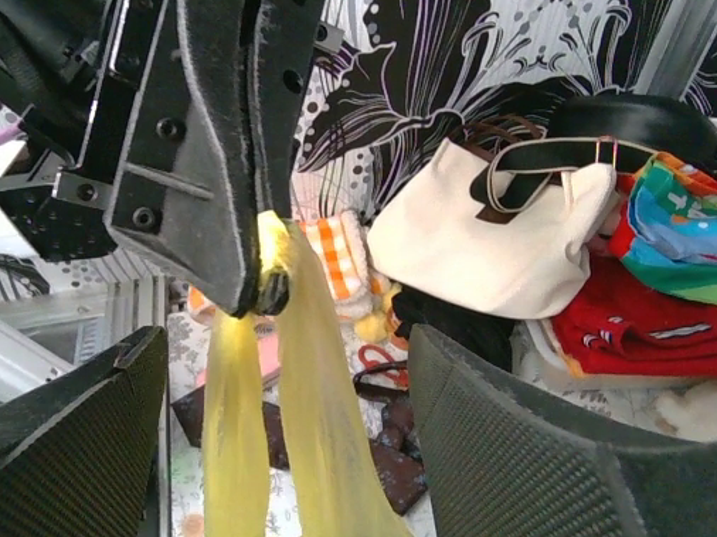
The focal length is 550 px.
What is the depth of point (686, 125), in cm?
61.7
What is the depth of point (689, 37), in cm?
69.7
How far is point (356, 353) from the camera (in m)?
0.756
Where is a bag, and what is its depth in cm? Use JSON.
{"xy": [520, 267], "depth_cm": 64.0}
